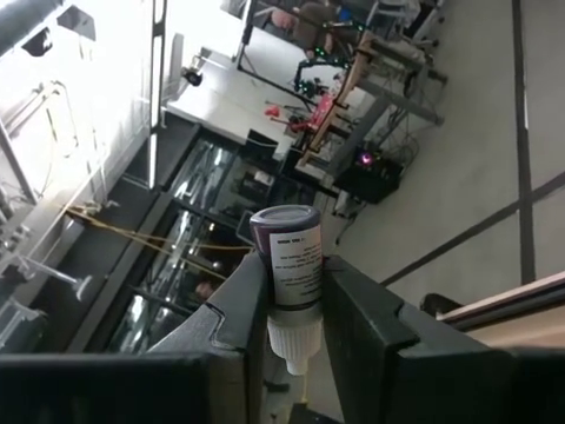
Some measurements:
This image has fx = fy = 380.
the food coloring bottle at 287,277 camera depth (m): 0.10
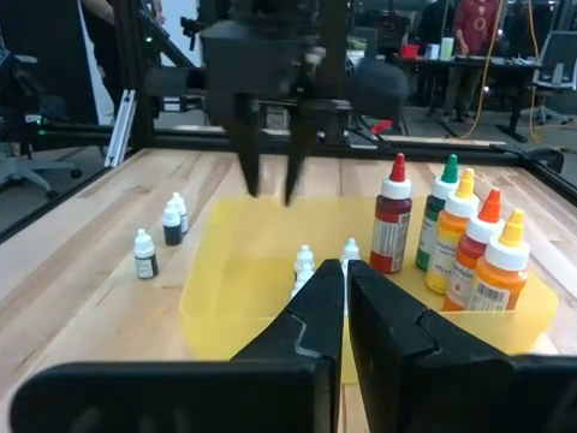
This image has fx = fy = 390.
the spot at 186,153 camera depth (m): 0.75
